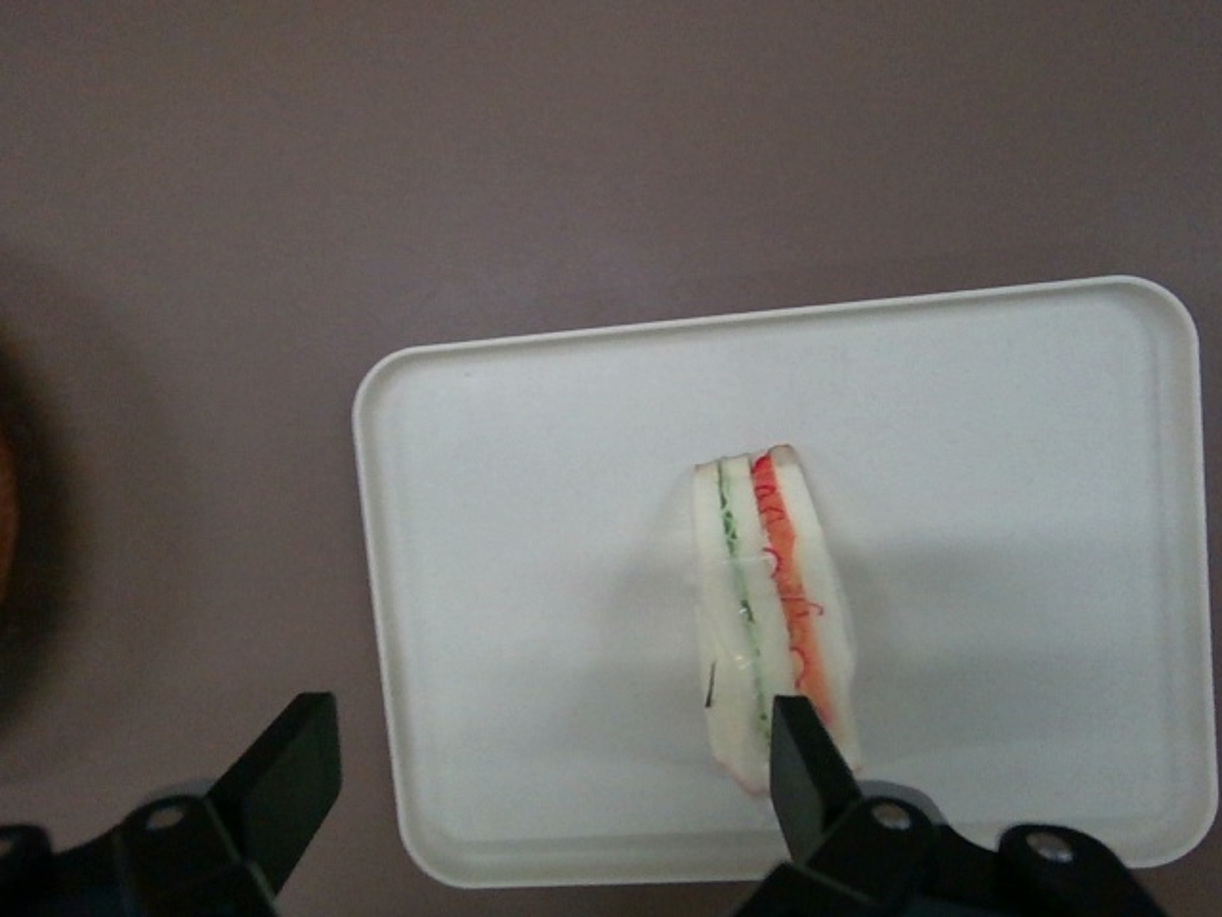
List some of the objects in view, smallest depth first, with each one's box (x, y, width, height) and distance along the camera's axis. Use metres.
sandwich: [693, 445, 168, 350]; 0.289 m
white rectangular tray: [353, 277, 863, 609]; 0.335 m
brown round object: [0, 428, 19, 174]; 0.371 m

